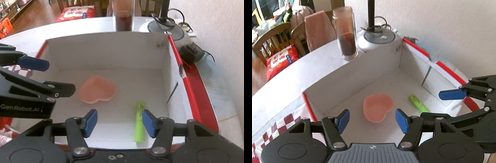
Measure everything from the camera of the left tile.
In the real world, how wide is the pink heart-shaped dish seen at <98, 89>?
3.2 inches
Between the bench seen at <34, 30> and the white box seen at <109, 52>, which is further from where the shot was taken?
the bench
